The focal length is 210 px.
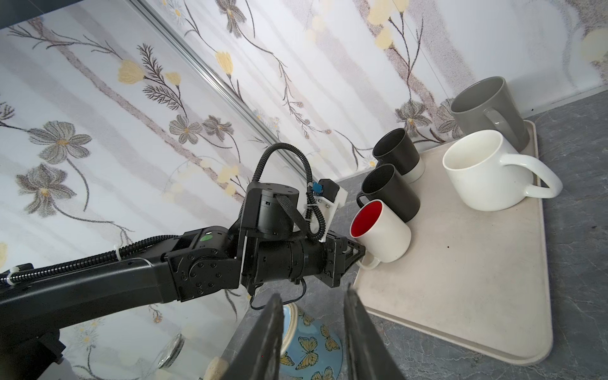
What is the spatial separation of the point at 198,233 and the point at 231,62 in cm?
64.1

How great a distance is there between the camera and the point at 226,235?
1.006 ft

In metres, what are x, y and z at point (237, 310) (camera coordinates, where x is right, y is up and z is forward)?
(-0.250, -0.401, 0.719)

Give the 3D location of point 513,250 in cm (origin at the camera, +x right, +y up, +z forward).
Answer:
(26.2, -8.3, 27.9)

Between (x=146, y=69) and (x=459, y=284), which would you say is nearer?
(x=459, y=284)

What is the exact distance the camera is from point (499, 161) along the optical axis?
286 mm

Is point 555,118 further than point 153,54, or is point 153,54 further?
point 153,54

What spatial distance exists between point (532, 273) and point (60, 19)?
3.799ft

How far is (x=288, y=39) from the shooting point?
591mm

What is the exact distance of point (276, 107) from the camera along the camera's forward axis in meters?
0.79

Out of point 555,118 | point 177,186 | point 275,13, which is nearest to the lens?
point 555,118

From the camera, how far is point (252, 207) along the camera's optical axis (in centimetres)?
27.4

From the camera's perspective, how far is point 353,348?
70 mm

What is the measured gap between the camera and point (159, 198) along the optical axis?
66.2 cm

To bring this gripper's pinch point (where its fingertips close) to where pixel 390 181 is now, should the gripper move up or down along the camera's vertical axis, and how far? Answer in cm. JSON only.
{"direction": "up", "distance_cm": 5.2}

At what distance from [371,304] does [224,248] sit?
0.27 m

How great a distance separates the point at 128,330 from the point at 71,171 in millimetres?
419

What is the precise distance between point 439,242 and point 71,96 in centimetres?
95.9

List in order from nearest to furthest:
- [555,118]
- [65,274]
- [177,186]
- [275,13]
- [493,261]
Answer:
[65,274] < [493,261] < [555,118] < [275,13] < [177,186]

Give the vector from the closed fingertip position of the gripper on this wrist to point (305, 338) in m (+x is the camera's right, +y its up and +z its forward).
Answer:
(-0.010, -0.171, 0.230)

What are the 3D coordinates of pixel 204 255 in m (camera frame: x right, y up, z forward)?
(-0.130, -0.082, 0.259)

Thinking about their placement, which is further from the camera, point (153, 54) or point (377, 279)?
point (153, 54)

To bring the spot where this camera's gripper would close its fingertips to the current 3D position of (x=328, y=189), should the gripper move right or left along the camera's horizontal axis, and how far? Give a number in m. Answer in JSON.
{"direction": "right", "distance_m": 0.028}

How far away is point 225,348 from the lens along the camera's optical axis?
0.68m

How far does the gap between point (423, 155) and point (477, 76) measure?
18.4cm

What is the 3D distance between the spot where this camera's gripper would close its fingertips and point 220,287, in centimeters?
21.1

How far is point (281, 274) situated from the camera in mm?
294
